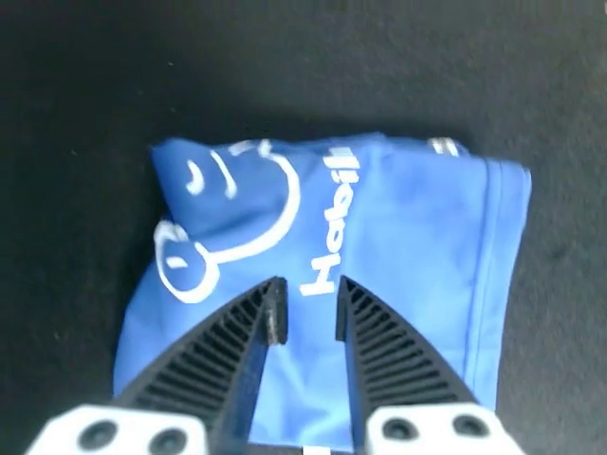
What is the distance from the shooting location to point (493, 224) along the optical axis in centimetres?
20.1

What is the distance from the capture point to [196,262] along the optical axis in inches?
7.01

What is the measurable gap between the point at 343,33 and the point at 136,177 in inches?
4.96

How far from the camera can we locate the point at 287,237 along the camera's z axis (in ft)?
0.604

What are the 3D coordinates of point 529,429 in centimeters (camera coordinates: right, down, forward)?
(11.9, 11.1, 23.6)

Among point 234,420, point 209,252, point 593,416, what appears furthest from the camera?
point 593,416

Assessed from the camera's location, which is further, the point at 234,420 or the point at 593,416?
the point at 593,416

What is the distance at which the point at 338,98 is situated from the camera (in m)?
0.218

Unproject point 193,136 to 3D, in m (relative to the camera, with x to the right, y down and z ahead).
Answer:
(-0.059, -0.045, 0.212)

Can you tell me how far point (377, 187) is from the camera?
0.193m

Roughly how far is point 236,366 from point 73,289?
0.503 feet

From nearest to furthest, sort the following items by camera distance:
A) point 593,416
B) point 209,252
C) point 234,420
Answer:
point 234,420, point 209,252, point 593,416

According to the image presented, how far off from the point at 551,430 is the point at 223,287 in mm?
200

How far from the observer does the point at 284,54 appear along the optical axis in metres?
0.214

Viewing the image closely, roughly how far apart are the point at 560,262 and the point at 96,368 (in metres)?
0.248

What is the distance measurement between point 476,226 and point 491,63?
0.090 metres

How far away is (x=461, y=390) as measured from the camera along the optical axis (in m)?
0.087

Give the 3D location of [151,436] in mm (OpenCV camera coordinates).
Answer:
(-27, 35, 72)

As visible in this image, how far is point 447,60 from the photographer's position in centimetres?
22.2

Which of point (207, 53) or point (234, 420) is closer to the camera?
point (234, 420)

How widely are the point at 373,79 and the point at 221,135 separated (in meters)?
0.082

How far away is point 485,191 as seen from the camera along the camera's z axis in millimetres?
199
